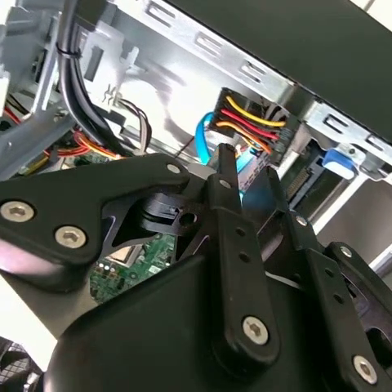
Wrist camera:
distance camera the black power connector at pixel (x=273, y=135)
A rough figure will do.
About 15 cm.

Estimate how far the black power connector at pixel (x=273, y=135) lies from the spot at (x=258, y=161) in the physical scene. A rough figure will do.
About 9 cm.

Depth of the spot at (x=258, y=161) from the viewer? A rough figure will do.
About 24 cm.

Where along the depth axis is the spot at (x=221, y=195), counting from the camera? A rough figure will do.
About 12 cm.

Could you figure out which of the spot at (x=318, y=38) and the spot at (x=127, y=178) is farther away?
The spot at (x=318, y=38).

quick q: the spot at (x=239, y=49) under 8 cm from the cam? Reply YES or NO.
NO.

